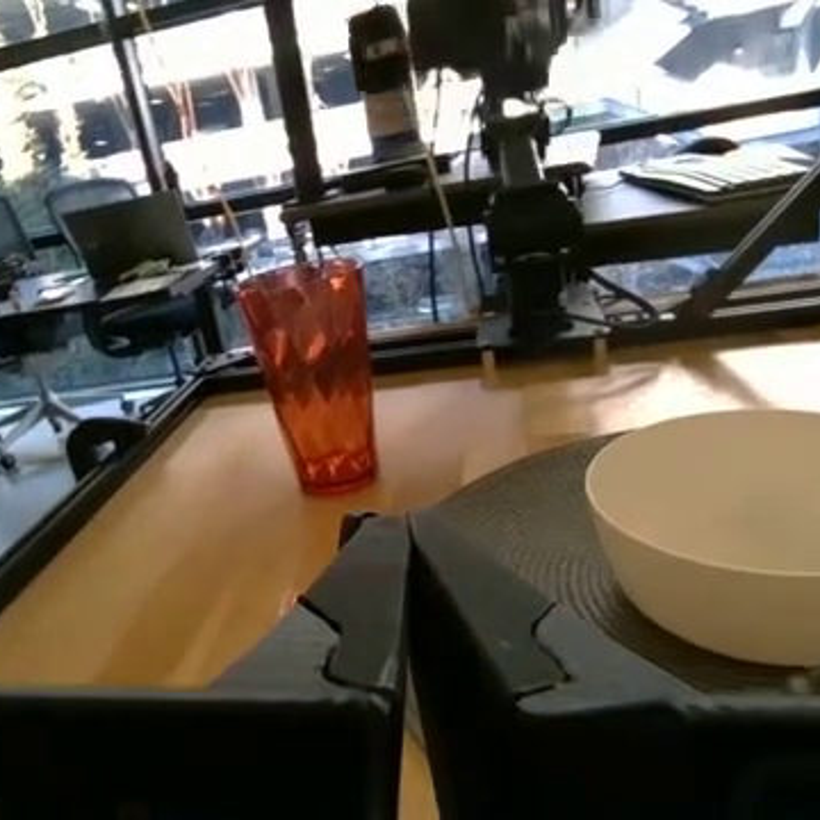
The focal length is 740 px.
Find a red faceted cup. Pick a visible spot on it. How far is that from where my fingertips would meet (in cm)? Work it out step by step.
Where the fingertips would meet: pixel (406, 546), depth ≈ 11.0 cm
Red faceted cup: pixel (301, 299), depth ≈ 48.5 cm
Ahead = object depth − fingertip depth = 48.5 − 11.0 = 37.5 cm
Right of the fingertips ≈ -3.4 cm
Down from the fingertips ≈ -9.6 cm
Straight-line distance = √(ahead² + right² + down²) = √(37.5² + (-3.4)² + (-9.6)²) = 38.9 cm
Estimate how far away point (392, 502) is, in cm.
51.0
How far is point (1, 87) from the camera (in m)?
3.27
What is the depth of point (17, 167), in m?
3.39
